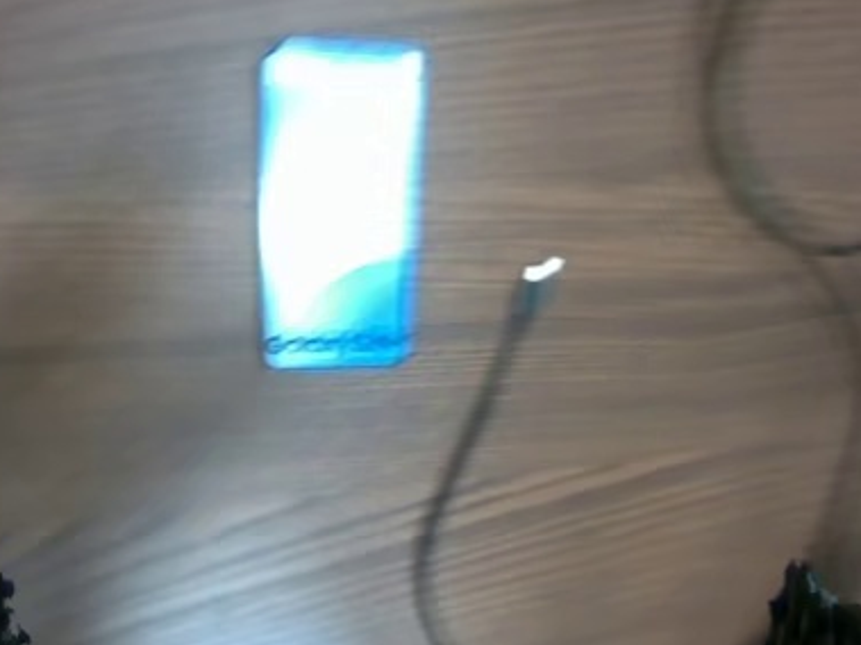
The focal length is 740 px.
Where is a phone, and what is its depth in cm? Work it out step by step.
Position in the image: (344, 87)
Edge pixels: (337, 365), (343, 38)
Size in pixels = √((343 − 337)² + (365 − 38)²) = 327 px
Real size ≈ 16.1 cm
Distance = focal length × real size / size in pixels = 740 × 16.1 / 327 = 36.4 cm
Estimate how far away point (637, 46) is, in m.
0.40
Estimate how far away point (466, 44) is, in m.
0.38
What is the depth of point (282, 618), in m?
0.41
